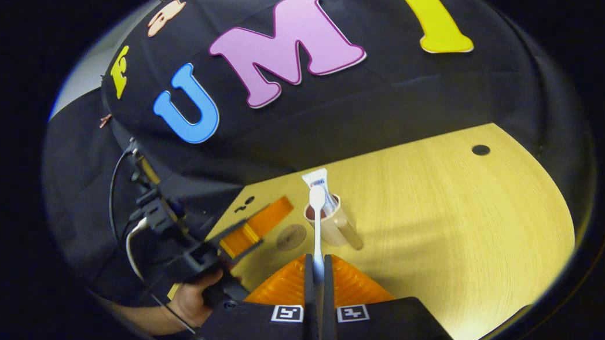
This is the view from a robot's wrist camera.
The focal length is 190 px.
Input: The desk at (466,240) is less than 40cm from camera, true? Return a boolean.
Output: true
Input: Compare the depth of the point at (333,97) and the point at (407,193); which is closer to the camera?
Output: point at (407,193)
Input: distance camera the coaster at (291,236)
Answer in centimeters. A rough figure will do. Number only.
Output: 44
